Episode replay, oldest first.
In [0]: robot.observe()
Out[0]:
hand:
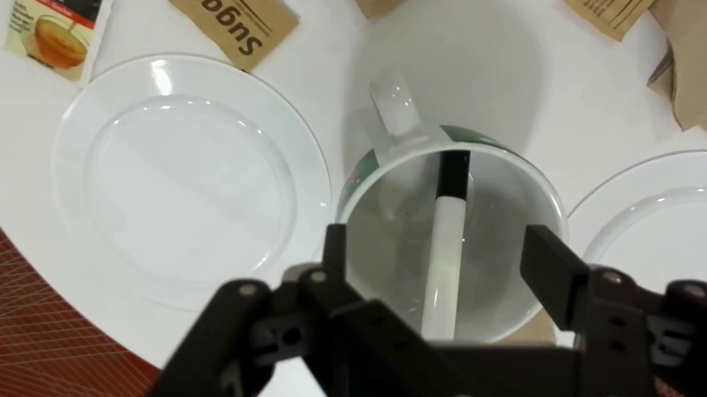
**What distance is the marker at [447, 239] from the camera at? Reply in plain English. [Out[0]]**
Depth: 24.5cm.

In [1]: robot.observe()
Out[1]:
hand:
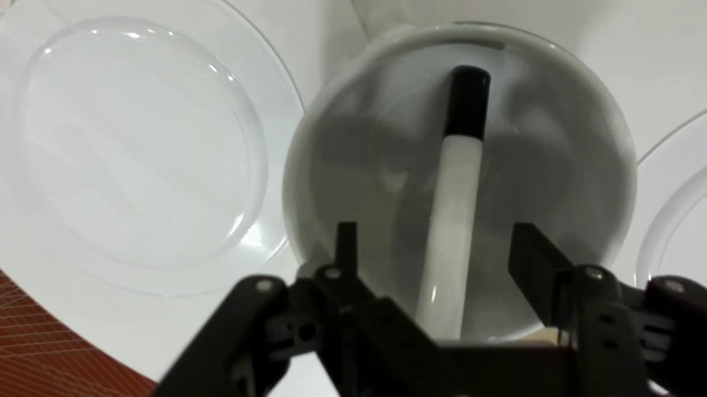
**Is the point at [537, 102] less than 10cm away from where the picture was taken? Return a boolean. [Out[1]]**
False

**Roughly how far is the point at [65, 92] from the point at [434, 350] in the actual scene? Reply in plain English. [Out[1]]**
They're about 24.1cm apart.

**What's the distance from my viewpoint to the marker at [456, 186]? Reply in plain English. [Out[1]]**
The depth is 17.6cm.

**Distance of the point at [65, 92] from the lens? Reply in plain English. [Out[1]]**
The camera is 23.1cm from the point at [65, 92].

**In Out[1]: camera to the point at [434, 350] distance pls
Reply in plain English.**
8.5cm from the camera.

